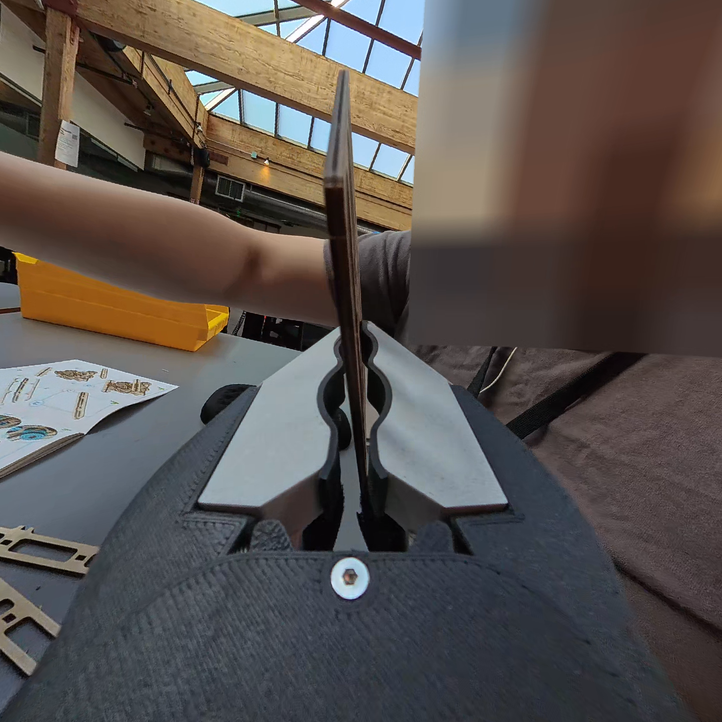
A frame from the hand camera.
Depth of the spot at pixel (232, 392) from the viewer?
Roughly 421 mm.

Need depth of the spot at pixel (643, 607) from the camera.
Roughly 204 mm.

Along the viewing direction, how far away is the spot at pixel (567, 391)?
Roughly 264 mm.

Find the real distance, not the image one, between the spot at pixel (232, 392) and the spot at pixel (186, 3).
Roughly 5106 mm.

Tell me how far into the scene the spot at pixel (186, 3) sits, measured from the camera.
Roughly 3332 mm.

